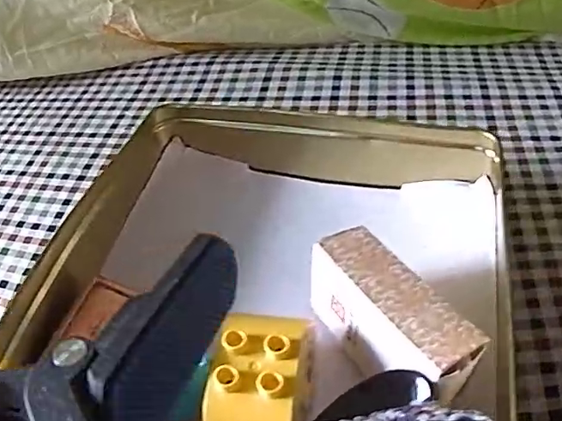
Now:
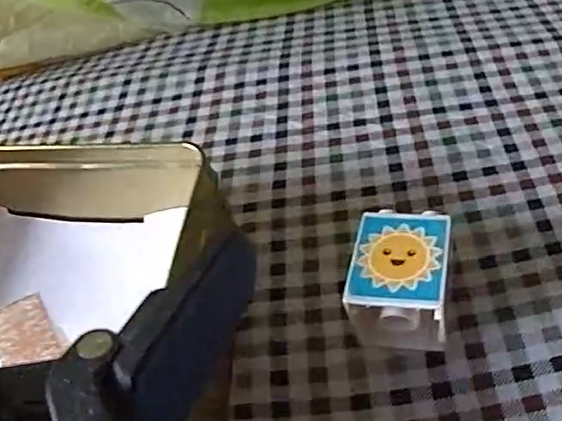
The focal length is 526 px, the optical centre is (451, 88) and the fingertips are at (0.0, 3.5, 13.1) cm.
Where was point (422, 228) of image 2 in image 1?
out of view
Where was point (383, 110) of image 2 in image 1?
out of view
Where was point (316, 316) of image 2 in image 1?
[552, 264]
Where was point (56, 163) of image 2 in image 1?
[335, 131]
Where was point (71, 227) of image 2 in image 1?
[324, 187]
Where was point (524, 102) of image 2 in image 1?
out of view
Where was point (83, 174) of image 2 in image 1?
[361, 144]
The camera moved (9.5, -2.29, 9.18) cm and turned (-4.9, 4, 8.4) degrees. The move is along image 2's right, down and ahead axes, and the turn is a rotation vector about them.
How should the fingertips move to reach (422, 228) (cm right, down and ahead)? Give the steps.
In image 1: out of view, so can't triangulate
Depth by eye: about 17.3 cm
Right of the camera = (x - centre x) * depth / focal length = (422 - 451) * 17.3 / 526 = -1.0 cm
Down from the camera = (y - centre y) * depth / focal length = (228 - 88) * 17.3 / 526 = 4.6 cm
Offset = (right, down, depth) - fingertips = (-1.0, 4.6, 17.3) - (0.0, 3.5, 13.1) = (-1.0, 1.1, 4.2) cm
Is that point where the fingertips would close? no
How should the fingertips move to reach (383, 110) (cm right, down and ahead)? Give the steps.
In image 1: out of view, so can't triangulate
Depth by eye: about 27.4 cm
Right of the camera = (x - centre x) * depth / focal length = (383 - 451) * 27.4 / 526 = -3.5 cm
Down from the camera = (y - centre y) * depth / focal length = (110 - 88) * 27.4 / 526 = 1.1 cm
Offset = (right, down, depth) - fingertips = (-3.5, 1.1, 27.4) - (0.0, 3.5, 13.1) = (-3.5, -2.4, 14.3) cm
Is that point where the fingertips would close? no
